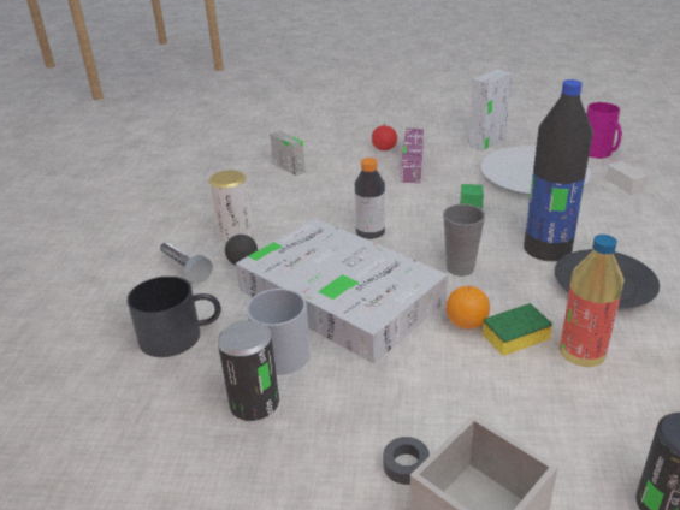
The estimated distance from the can seen at 249,369 to the mug seen at 288,333 is four inches.
From the viewpoint of this photo, the mug seen at 288,333 is thirty-six inches away.
Along the camera's viewing axis, the spot at pixel 562,414 is thirty-four inches out.
Between the can seen at 249,369 and the spot at pixel 223,321, the one closer to the camera is the can seen at 249,369.
Between the spot at pixel 42,218 and the spot at pixel 507,487, the object deeper in the scene is the spot at pixel 42,218.
The distance from the spot at pixel 372,374 to the spot at pixel 42,218 is thirty-one inches.
In camera coordinates, the spot at pixel 372,374 has a depth of thirty-seven inches.
